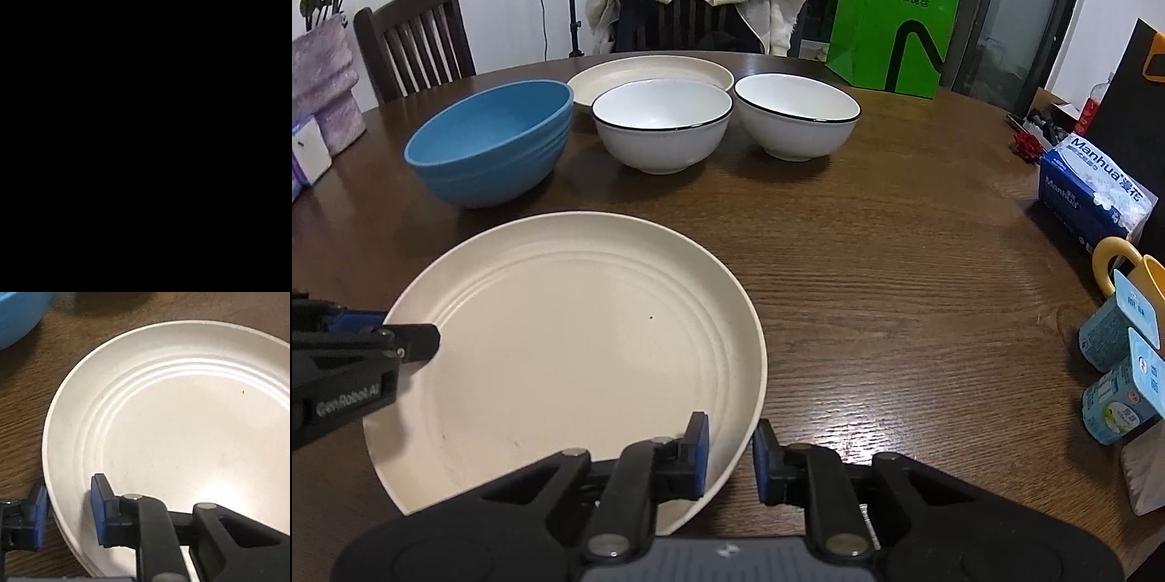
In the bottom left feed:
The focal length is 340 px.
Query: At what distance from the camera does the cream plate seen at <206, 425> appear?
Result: I'd estimate 215 millimetres.
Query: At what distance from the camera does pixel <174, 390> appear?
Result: I'd estimate 218 millimetres.
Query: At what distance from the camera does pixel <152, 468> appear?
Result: I'd estimate 190 millimetres.
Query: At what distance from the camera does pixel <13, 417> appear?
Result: I'd estimate 222 millimetres.
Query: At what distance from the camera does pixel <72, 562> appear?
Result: I'd estimate 178 millimetres.
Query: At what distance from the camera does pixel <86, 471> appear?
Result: I'd estimate 167 millimetres.
